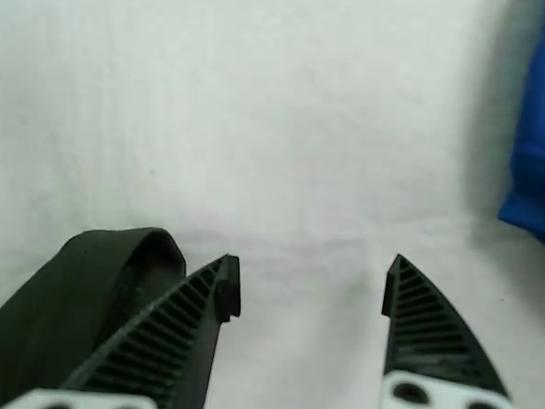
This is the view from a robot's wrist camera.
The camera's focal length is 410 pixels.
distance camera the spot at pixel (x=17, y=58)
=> 16.2 centimeters
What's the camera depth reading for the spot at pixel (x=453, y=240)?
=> 13.6 centimeters
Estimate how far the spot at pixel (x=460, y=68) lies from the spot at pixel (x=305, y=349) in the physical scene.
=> 10.7 centimeters
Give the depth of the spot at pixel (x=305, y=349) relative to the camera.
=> 14.0 centimeters
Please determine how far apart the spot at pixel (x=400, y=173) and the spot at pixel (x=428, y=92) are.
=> 2.9 centimeters
